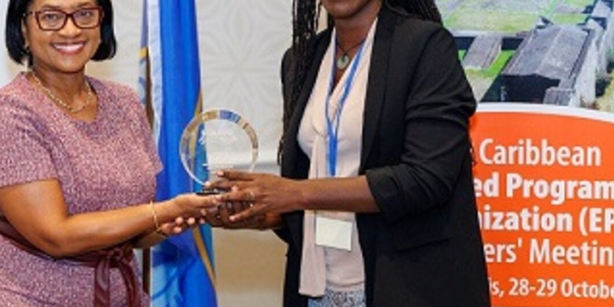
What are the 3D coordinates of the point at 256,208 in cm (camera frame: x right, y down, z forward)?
(-10, 11, 255)

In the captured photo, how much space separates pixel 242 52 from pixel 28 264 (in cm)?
198

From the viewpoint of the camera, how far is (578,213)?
11.7ft

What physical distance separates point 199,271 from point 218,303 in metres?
1.23

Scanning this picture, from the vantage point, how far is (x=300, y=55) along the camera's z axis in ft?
9.09

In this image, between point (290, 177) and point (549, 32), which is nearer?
point (290, 177)

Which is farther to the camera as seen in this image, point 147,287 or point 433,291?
point 147,287

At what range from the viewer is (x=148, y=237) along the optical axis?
2.69m

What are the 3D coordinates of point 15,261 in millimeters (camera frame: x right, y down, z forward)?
(-559, 208, 2416)

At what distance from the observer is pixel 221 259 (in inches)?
173

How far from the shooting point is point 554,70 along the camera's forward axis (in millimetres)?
3557

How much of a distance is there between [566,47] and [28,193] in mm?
1769

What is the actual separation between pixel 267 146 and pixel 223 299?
1.86 ft

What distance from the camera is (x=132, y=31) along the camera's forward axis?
410 cm

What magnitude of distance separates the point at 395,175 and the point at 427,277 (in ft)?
0.72

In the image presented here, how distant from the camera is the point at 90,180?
2.40 metres

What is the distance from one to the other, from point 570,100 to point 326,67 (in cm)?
113

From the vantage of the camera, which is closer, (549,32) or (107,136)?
(107,136)

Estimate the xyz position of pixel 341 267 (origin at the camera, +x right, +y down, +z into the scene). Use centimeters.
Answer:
(7, 23, 256)

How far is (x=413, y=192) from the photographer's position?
8.04 feet

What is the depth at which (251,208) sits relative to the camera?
256 centimetres
